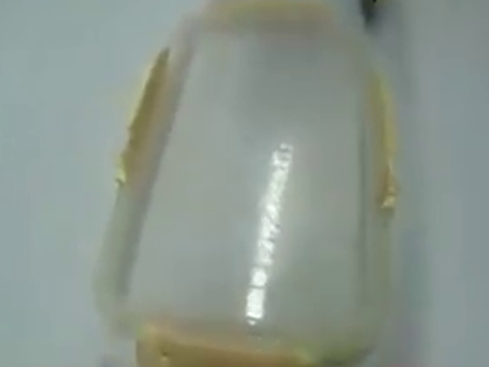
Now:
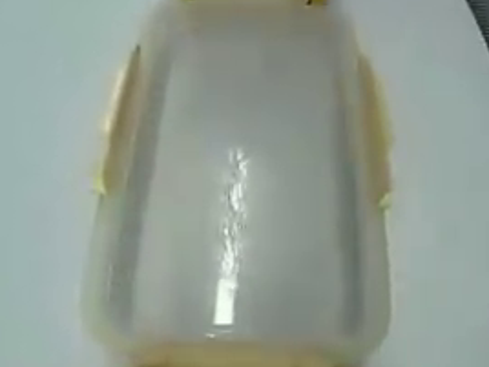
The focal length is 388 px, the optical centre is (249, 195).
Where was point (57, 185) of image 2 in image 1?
[86, 159]
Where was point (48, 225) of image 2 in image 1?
[73, 199]
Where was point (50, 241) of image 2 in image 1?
[73, 215]
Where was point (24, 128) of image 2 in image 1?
[57, 106]
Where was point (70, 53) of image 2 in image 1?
[108, 38]
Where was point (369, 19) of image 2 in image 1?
[409, 14]
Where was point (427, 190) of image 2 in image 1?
[473, 178]
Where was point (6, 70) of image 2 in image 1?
[43, 53]
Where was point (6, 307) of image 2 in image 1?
[19, 281]
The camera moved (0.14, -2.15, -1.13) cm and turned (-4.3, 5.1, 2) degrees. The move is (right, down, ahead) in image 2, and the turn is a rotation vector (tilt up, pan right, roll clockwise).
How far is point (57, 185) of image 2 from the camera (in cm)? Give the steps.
Same point in image 1: (86, 159)
Lens distortion: too large to triangulate
Depth by eye: about 17.6 cm
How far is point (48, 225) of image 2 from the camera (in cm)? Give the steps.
Same point in image 1: (73, 199)
Lens distortion: too large to triangulate
Depth by eye: about 16.7 cm
